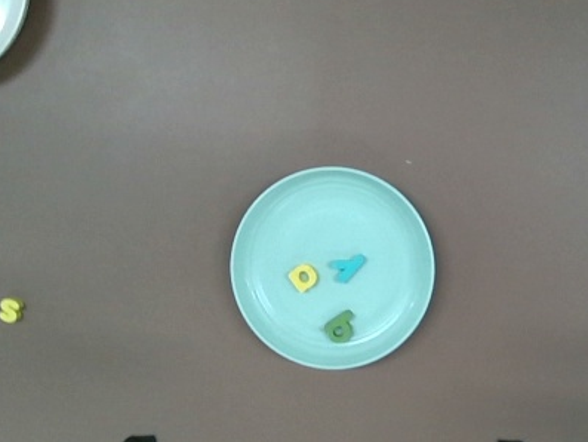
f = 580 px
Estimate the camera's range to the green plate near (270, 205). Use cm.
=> 57.0 centimeters
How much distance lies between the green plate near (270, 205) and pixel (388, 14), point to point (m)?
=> 0.217 meters
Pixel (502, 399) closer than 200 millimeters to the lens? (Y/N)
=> N
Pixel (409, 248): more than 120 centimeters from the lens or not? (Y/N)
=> N
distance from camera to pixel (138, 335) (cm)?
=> 62.4 centimeters
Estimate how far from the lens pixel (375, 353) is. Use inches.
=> 21.9 inches
